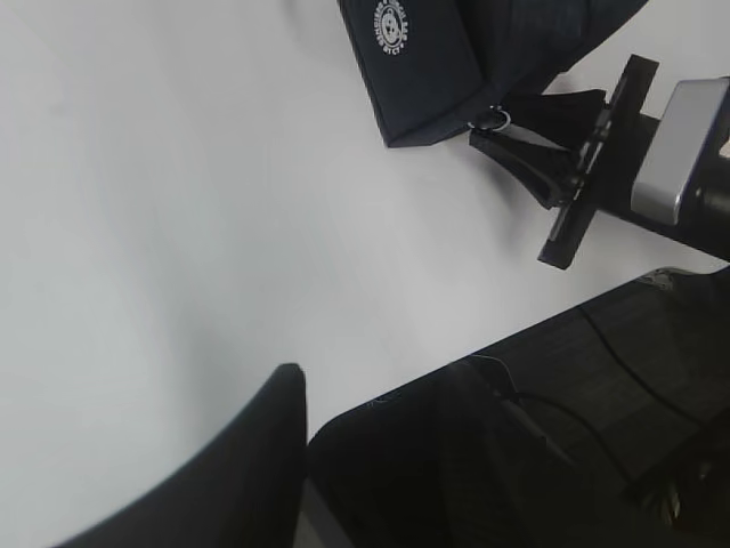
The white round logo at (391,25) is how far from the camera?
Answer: Approx. 35.3 centimeters.
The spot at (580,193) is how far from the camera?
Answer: Approx. 32.7 centimeters.
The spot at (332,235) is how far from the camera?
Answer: Approx. 40.5 centimeters.
